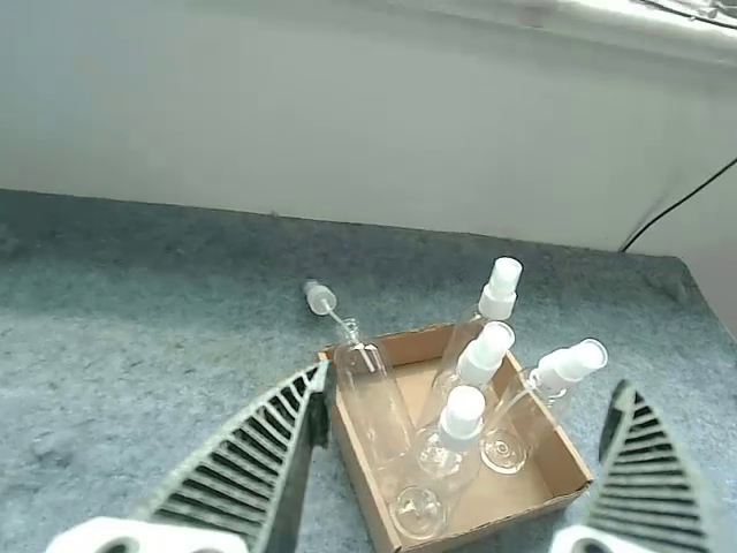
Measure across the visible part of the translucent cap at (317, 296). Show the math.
Real size ≈ 3.3 cm
Endpoints: (305, 284), (331, 310)
Apparent size = √((331 − 305)² + (310 − 284)²) = 37 px
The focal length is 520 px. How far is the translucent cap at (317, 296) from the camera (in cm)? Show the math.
Depth = focal length × real size / apparent size = 520 × 3.3 / 37 = 46.4 cm
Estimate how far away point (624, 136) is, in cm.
53.2
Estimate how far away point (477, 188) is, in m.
0.56
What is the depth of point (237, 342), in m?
0.43
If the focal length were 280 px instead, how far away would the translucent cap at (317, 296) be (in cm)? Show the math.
Depth = focal length × real size / apparent size = 280 × 3.3 / 37 = 25.0 cm
